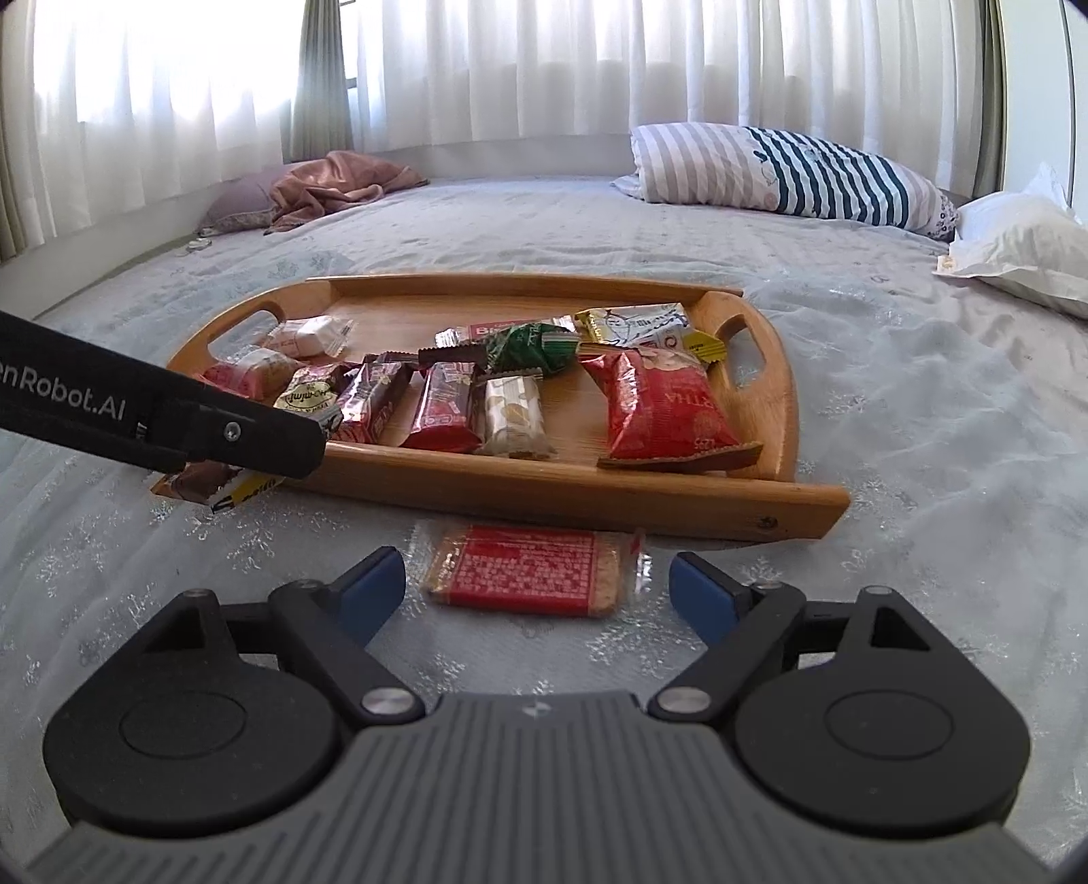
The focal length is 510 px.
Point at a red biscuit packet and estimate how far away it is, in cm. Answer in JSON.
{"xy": [531, 568], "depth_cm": 16.1}
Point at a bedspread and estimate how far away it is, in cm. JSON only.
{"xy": [919, 422], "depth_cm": 22.7}
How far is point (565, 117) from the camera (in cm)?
138.5
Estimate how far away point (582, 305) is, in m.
0.369
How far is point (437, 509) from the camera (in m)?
0.191
